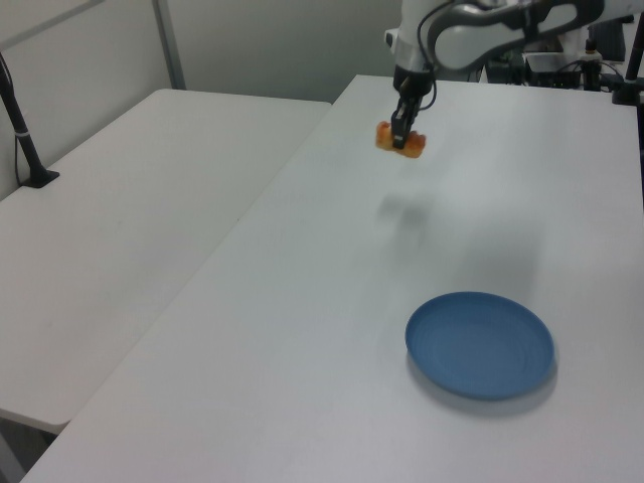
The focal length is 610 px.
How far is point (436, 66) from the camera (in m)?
1.113
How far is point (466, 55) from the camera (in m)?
0.957
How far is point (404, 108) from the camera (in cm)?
116.4
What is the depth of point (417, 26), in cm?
105.3
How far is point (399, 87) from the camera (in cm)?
115.0
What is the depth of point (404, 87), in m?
1.144
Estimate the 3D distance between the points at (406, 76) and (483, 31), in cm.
21.7
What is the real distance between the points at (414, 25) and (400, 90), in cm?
13.0
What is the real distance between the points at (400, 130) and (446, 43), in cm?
26.2
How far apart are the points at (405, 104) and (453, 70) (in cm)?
18.4
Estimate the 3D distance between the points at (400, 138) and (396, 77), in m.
0.129
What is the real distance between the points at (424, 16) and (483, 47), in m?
0.143
